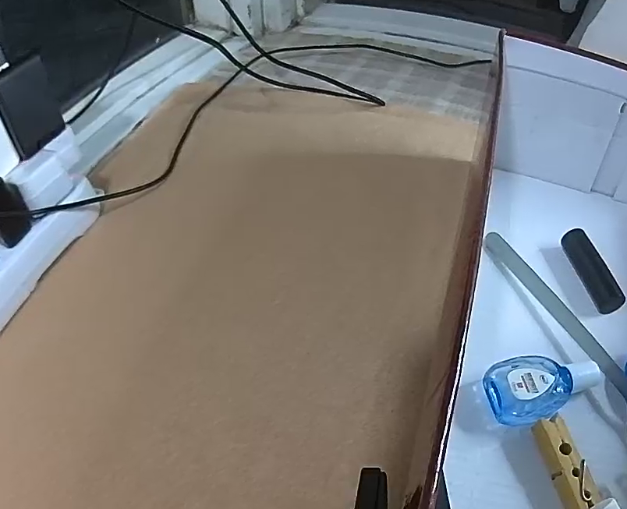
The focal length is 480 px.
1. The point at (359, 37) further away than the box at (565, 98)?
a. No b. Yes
b.
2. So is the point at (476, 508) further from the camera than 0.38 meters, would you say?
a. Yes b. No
b.
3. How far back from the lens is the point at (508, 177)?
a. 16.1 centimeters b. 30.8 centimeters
b.
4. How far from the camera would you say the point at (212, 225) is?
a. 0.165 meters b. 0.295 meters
b.
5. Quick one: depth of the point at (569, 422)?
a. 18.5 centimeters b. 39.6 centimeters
a.
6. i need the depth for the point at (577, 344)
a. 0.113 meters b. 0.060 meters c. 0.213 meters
c.
